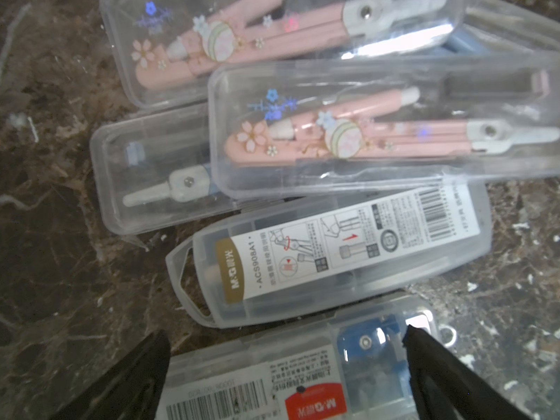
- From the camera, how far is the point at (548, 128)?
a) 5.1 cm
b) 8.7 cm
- b
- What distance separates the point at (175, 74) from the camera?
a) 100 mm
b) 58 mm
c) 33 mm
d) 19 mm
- a
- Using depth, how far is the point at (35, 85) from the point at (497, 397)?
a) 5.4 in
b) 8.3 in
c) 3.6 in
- b
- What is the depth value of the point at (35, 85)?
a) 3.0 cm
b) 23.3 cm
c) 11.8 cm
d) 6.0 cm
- c
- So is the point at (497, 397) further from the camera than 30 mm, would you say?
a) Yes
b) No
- a
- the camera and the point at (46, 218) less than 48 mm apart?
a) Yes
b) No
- b
